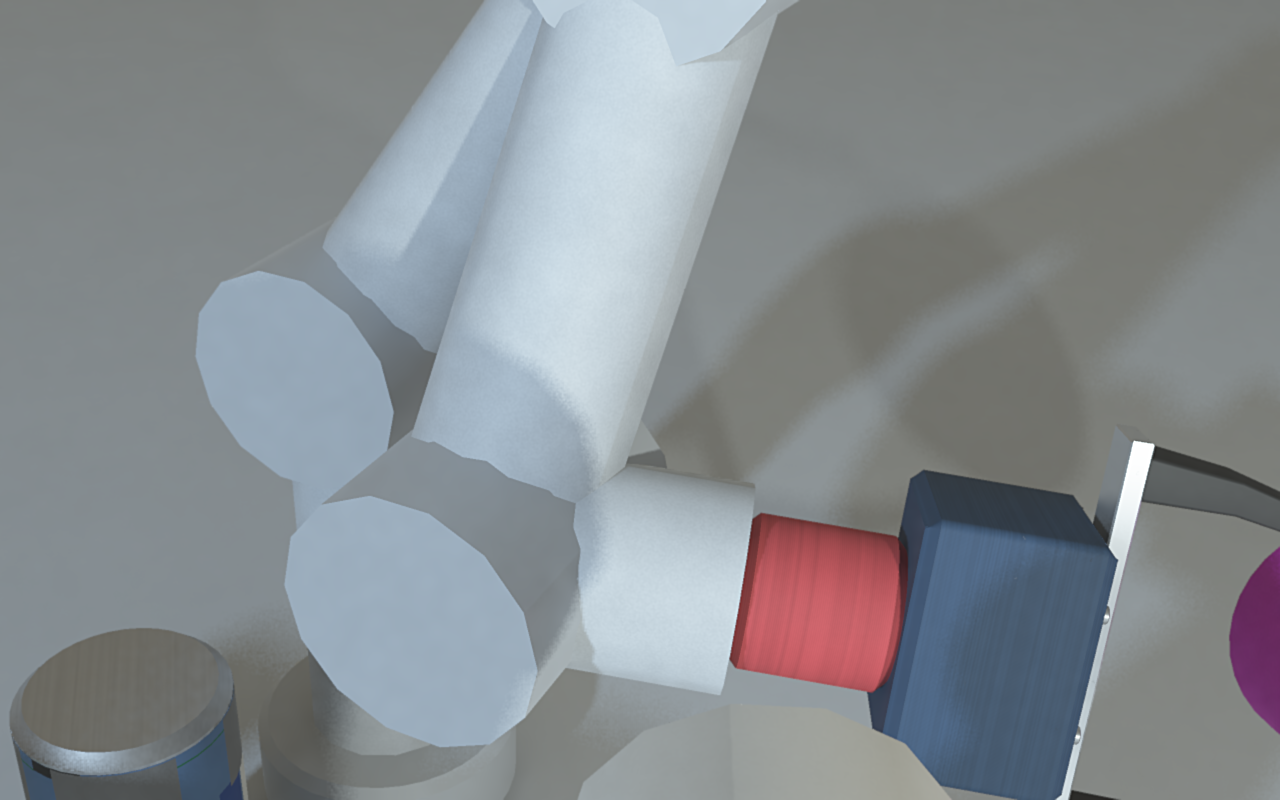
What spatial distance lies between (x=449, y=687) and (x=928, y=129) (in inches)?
39.98

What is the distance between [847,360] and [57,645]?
0.485m

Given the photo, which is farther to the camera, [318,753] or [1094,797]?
[318,753]

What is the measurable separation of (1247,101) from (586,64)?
120.7 cm

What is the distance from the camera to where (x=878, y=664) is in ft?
1.295

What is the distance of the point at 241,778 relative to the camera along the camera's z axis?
0.484 m

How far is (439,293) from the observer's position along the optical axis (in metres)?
0.457

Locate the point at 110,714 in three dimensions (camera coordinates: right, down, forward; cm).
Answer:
(-15.9, 9.4, 45.3)

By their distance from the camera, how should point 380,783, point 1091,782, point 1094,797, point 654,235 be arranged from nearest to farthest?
point 654,235, point 1094,797, point 380,783, point 1091,782

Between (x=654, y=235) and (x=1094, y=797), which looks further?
(x=1094, y=797)

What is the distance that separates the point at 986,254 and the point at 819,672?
2.394 ft

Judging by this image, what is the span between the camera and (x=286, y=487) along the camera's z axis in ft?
2.572

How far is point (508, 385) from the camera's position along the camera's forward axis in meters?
0.383

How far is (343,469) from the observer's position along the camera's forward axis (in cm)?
48.4

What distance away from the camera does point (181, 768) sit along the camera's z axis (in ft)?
1.473

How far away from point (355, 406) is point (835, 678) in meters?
0.172

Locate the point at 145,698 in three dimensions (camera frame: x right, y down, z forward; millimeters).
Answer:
(-151, 91, 460)

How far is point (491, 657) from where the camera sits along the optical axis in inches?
14.84

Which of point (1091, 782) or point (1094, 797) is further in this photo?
point (1091, 782)

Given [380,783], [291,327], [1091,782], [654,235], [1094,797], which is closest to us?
[654,235]

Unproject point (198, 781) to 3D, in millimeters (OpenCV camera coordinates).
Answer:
(-134, 116, 457)

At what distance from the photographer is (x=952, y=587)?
1.256 ft

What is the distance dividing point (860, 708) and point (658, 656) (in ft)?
0.919
